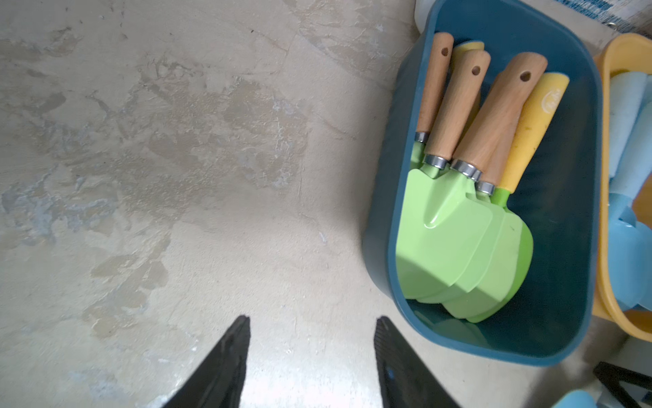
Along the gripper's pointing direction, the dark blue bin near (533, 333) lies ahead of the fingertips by 5 cm.
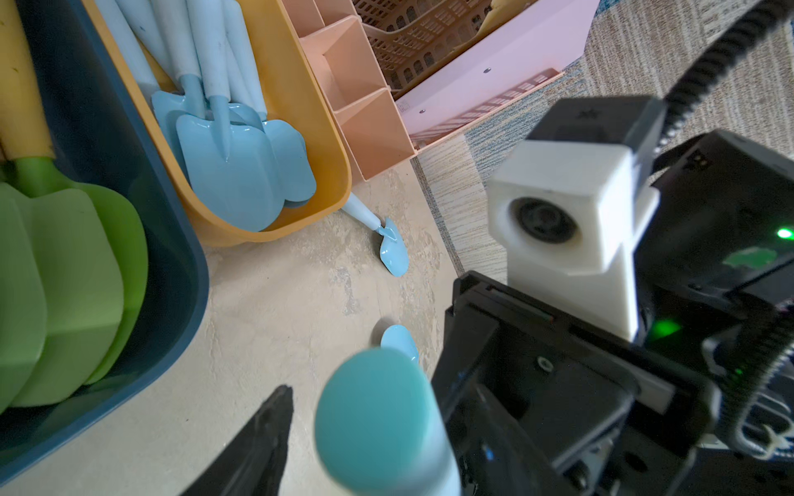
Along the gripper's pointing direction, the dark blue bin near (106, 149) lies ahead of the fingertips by 10 cm.
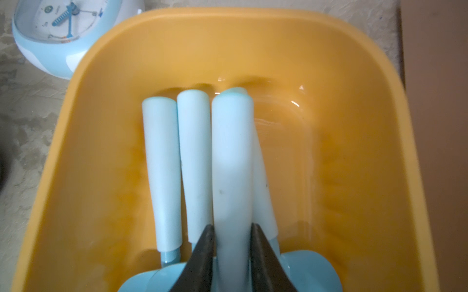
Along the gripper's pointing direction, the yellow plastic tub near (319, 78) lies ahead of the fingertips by 6 cm.
